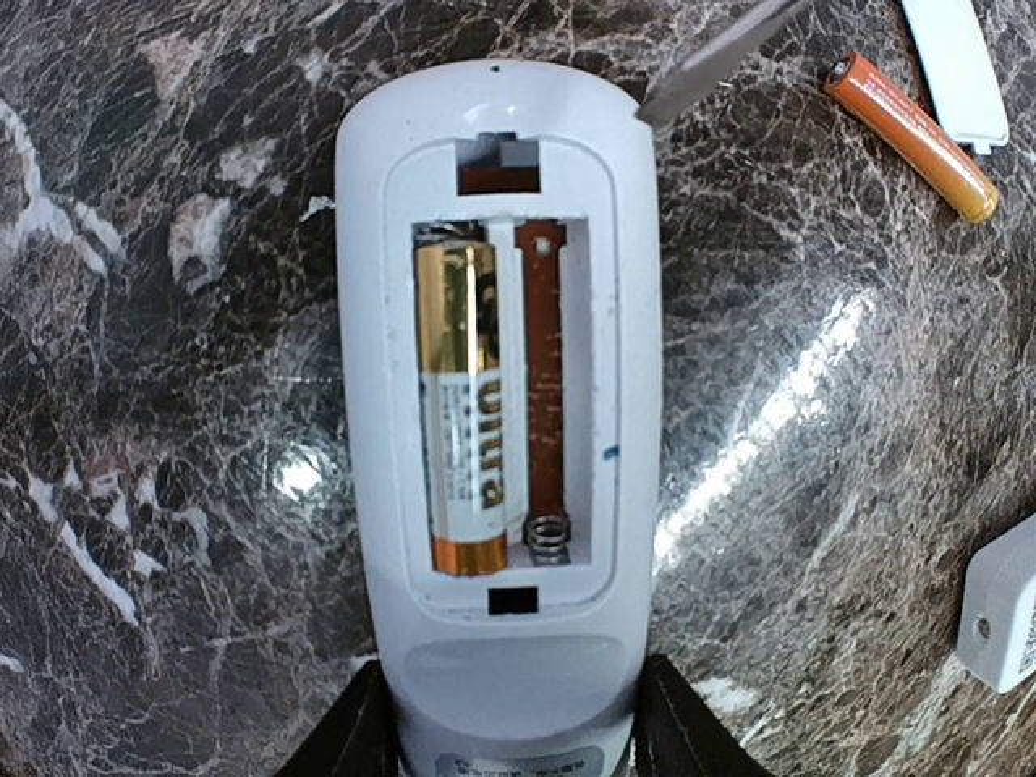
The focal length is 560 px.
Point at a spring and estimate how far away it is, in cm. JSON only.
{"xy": [547, 533], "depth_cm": 7.6}
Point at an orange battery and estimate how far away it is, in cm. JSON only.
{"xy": [858, 84], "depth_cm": 7.5}
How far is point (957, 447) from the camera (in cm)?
9.3
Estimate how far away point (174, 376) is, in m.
0.086
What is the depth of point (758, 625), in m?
0.096
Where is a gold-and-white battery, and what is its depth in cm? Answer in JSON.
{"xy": [455, 271], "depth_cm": 6.5}
